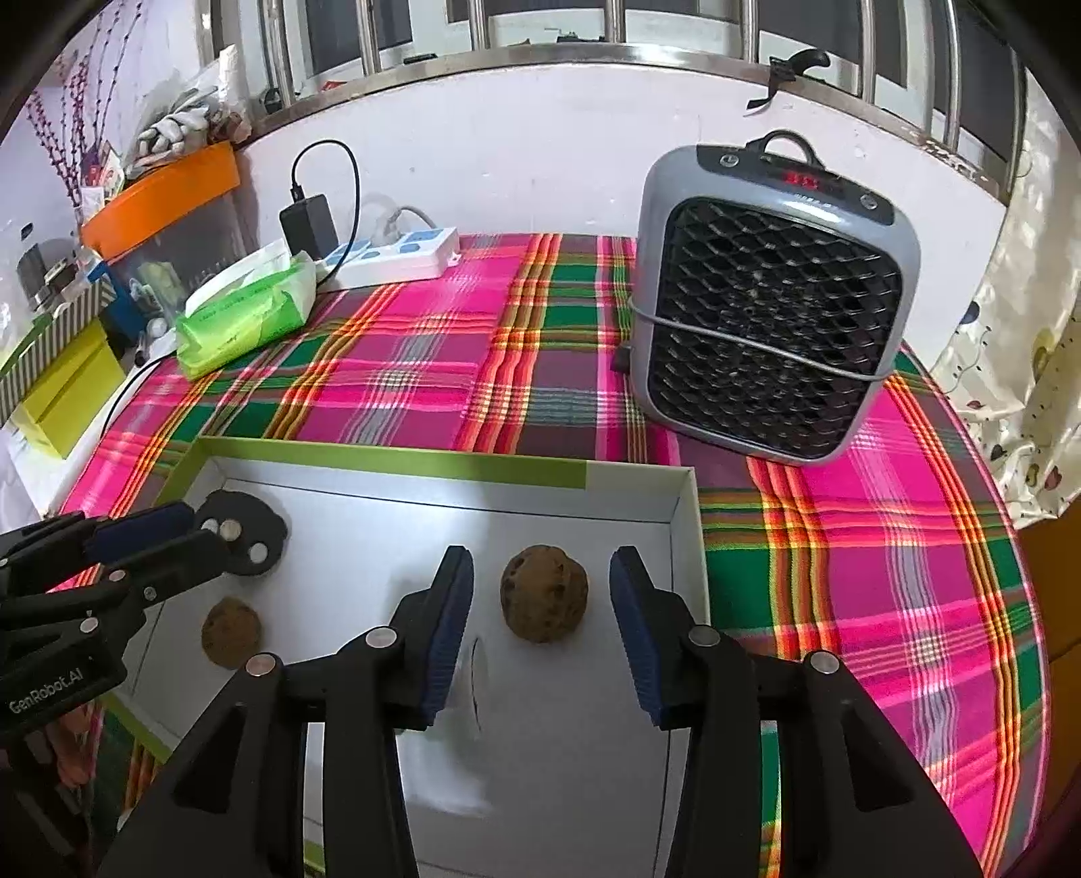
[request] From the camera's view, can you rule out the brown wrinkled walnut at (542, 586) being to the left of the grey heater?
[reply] no
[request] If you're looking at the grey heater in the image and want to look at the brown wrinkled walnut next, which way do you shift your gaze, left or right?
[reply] left
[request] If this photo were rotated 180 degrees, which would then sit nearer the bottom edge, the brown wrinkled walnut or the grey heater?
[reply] the grey heater
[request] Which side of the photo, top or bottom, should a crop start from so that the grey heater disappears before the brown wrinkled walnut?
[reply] top
